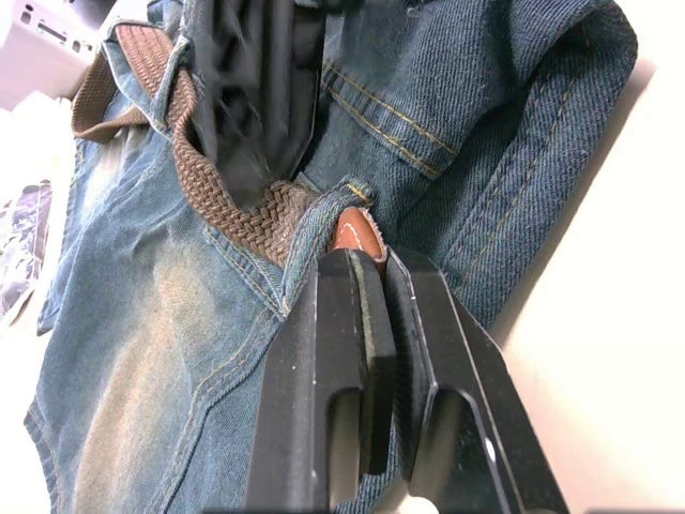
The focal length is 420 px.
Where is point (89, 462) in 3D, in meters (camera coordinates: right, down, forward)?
(-0.128, 0.106, 0.215)

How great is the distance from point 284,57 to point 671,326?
0.13m

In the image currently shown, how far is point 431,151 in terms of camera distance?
0.11 m

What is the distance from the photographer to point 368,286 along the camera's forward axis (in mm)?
76

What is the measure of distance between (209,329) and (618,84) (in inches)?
6.28

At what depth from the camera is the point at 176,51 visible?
0.700 ft

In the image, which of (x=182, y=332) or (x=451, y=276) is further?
(x=182, y=332)

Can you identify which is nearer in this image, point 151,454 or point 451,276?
point 451,276

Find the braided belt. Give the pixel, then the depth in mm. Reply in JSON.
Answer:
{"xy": [241, 218], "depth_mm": 146}

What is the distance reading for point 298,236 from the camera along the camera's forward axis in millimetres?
118

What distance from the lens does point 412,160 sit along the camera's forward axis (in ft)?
0.37

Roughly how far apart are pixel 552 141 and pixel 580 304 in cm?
3.9

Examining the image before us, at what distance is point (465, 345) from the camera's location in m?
0.06

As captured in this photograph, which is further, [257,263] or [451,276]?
[257,263]

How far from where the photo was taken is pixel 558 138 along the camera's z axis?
0.10 m

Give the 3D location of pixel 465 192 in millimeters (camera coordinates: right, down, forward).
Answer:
(33, -17, 111)

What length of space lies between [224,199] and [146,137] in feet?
0.59

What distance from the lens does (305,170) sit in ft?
0.49
